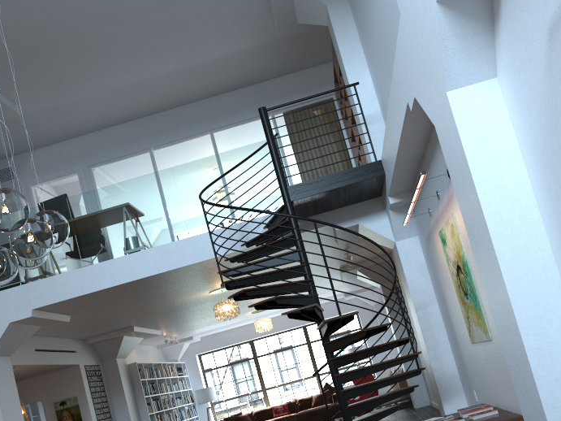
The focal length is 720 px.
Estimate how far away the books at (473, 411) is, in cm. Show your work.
Endpoints: (459, 414), (492, 406)
Real size ≈ 31.6 cm
Size in the image = sqrt((492 - 459)^2 + (414 - 406)^2) = 34 px
Depth = focal length * real size / size in the image = 720 * 31.6 / 34 = 669.2 cm
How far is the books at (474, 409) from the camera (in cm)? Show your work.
Endpoints: (458, 412), (490, 405)
Real size ≈ 31.6 cm
Size in the image = sqrt((490 - 458)^2 + (412 - 405)^2) = 33 px
Depth = focal length * real size / size in the image = 720 * 31.6 / 33 = 689.5 cm
